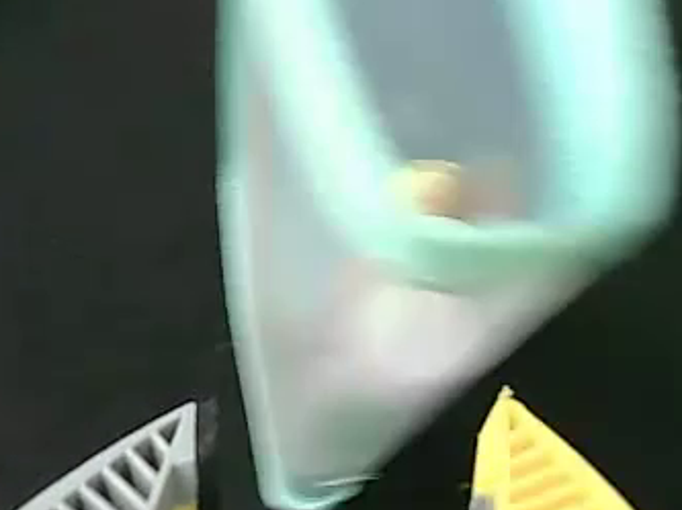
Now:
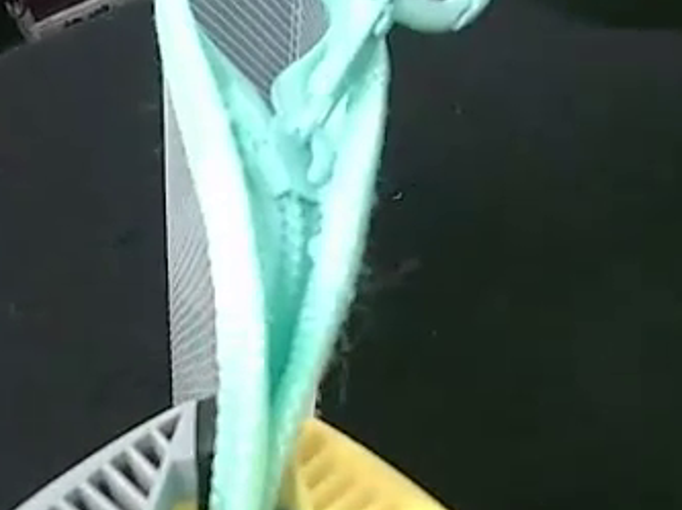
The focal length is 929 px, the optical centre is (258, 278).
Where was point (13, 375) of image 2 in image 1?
[78, 222]
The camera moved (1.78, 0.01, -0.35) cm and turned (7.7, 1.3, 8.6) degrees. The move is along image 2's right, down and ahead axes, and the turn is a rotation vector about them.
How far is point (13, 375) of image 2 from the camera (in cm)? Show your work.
In image 1: (78, 222)
Lens distortion: small
Without the rotation = (78, 222) rotated by (-7.7, -1.3, -8.6) degrees = (59, 376)
Disparity in x = 59 - 13 = 46 px
Pixels from centre = 59 - 258 = -199 px
Depth = (focal length × move right - pixels from centre × move ahead) / disparity = (929 × 1.78 - (-199) × (-0.35)) / 46 = (1653.62 - 69.65) / 46 = 1583.97 / 46 = 34.4 cm
